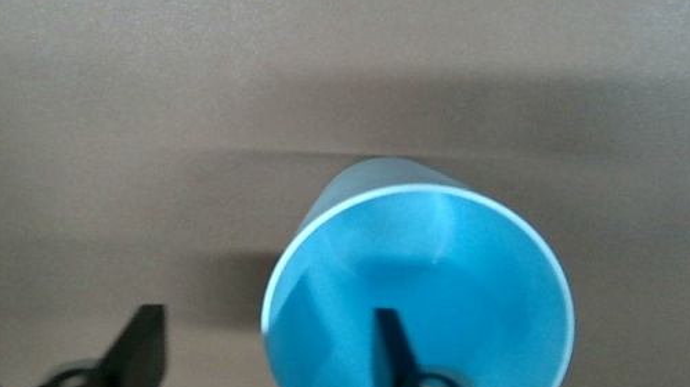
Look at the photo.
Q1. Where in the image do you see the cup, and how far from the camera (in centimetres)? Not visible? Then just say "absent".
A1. column 422, row 314, 20 cm

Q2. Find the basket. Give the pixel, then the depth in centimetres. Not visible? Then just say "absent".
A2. absent

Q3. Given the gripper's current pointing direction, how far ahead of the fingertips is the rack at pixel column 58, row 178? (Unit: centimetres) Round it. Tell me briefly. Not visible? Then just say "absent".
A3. absent

